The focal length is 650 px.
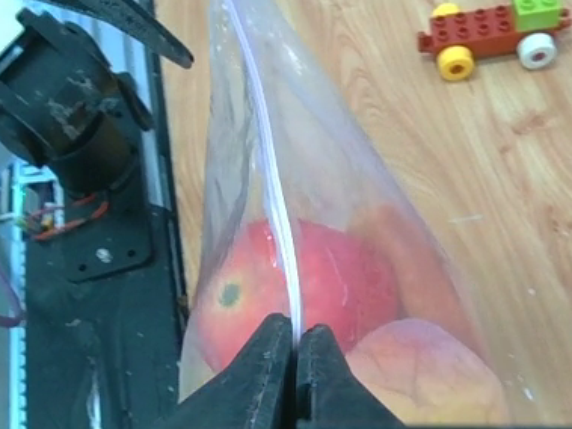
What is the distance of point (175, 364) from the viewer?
456 millimetres

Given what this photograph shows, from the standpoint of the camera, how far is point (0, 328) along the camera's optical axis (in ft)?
1.65

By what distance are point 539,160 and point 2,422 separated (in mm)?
434

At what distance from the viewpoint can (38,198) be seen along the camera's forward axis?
1.827ft

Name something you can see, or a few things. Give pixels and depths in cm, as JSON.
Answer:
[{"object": "zipper", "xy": [261, 141], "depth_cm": 15.9}]

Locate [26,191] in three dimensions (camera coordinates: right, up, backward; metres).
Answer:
(-0.220, 0.019, -0.565)

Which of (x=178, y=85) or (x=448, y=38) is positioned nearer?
(x=448, y=38)

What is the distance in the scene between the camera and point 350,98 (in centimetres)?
54.2

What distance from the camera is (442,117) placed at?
0.51m

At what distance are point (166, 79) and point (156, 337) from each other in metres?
0.25

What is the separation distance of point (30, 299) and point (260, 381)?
1.482 ft

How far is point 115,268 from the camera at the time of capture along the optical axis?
0.50 m

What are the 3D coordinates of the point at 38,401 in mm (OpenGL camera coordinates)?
(-176, -133, -465)

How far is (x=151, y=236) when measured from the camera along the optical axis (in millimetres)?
511

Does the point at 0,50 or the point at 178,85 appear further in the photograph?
the point at 178,85

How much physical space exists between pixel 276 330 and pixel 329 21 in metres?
0.50

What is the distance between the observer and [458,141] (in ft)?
1.63

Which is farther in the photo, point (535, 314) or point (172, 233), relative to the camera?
point (172, 233)
